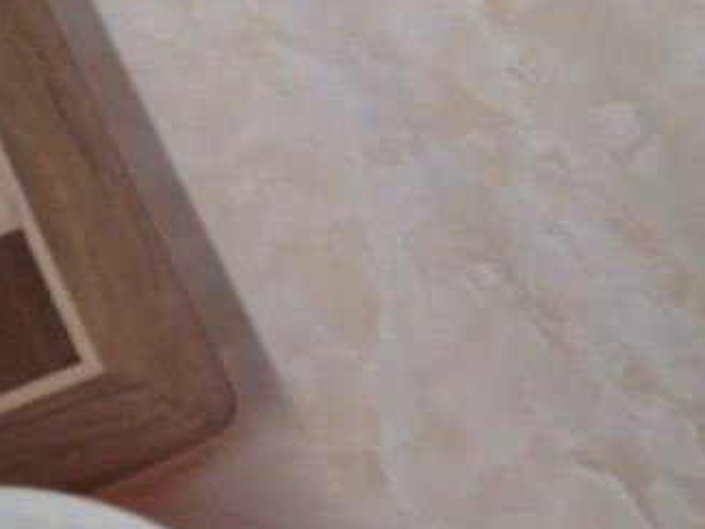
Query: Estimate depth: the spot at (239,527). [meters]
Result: The camera is 0.232 m from the spot at (239,527).
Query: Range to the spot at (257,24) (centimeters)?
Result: Close to 28.2 cm.
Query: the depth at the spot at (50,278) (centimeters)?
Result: It's about 21.5 cm away.
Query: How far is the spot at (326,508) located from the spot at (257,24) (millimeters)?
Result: Close to 125 mm.
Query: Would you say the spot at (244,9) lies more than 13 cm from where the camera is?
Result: yep
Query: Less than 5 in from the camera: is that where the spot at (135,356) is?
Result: nope
